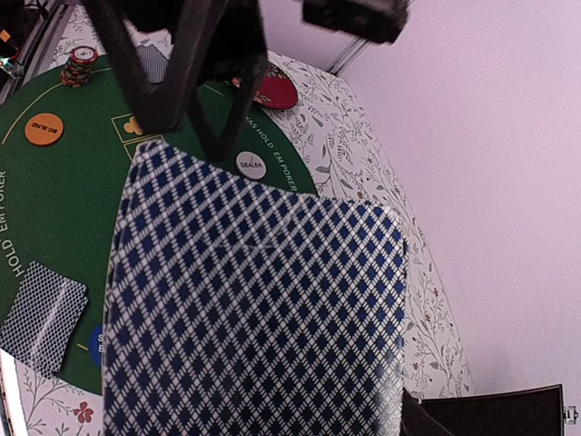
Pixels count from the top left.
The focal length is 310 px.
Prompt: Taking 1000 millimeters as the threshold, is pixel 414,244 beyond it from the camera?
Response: no

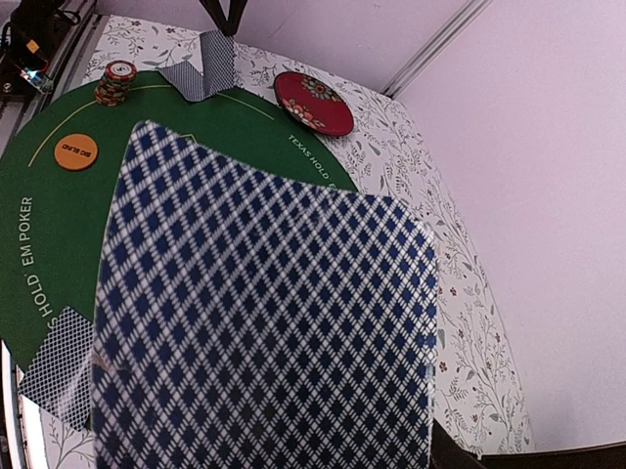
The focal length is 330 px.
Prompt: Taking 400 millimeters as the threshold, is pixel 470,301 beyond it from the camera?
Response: yes

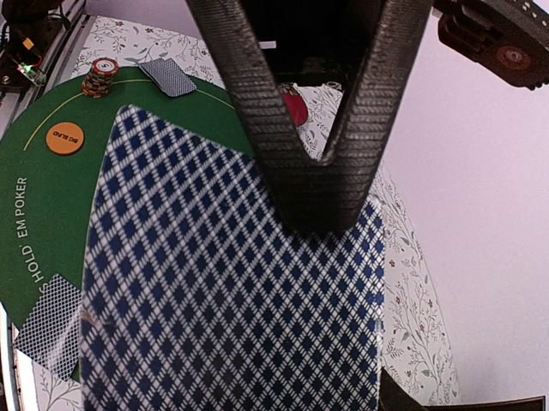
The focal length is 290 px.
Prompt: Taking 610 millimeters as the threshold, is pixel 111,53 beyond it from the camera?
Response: no

